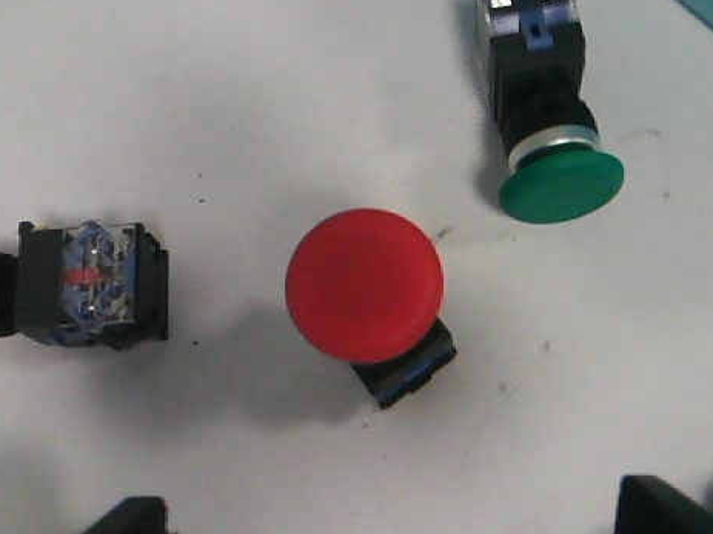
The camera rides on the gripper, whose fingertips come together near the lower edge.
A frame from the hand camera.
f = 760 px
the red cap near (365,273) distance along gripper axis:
0.073m
